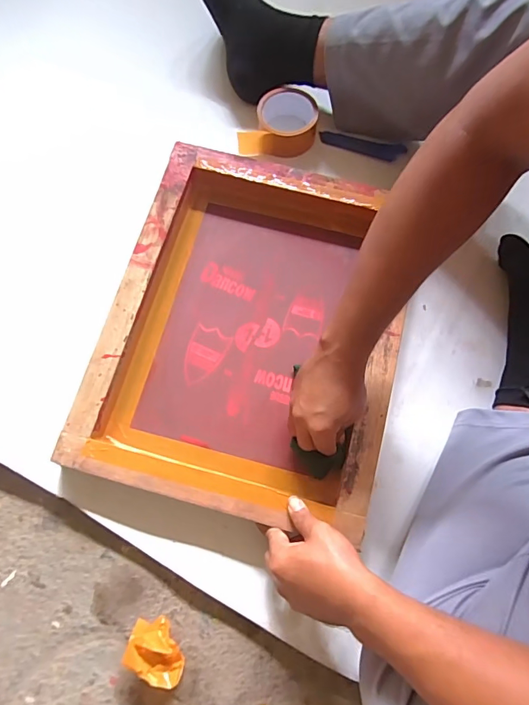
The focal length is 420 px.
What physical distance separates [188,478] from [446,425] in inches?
13.41

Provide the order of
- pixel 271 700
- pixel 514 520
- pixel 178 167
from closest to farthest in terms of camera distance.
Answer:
pixel 514 520 → pixel 271 700 → pixel 178 167

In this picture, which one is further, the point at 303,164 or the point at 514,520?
the point at 303,164

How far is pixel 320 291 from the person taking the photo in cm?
59.2

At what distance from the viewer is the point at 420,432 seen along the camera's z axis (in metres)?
0.55

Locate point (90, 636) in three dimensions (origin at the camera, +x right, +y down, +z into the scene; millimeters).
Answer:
(-204, 332, 490)

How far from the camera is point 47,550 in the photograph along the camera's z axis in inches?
20.16

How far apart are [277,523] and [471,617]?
20.5cm

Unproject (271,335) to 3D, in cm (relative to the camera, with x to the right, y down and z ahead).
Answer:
(0.9, -2.4, 57.7)

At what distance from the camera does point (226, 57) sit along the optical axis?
2.208ft

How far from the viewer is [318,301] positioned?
58.9 centimetres

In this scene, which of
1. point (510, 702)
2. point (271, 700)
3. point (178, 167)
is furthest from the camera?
point (178, 167)

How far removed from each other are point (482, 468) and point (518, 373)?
0.14 m

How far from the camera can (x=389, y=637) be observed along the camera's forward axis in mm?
344

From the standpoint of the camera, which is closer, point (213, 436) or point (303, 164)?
point (213, 436)

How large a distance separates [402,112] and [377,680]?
68.9 cm

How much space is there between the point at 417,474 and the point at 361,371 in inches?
7.30

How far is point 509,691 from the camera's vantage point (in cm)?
28.3

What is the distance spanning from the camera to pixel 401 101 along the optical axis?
23.29 inches

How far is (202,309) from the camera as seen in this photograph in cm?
58.2

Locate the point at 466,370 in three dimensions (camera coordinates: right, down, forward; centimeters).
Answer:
(27.7, 2.5, 57.3)

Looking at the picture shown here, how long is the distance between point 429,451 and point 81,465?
43.5 cm

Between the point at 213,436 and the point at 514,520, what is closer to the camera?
the point at 514,520
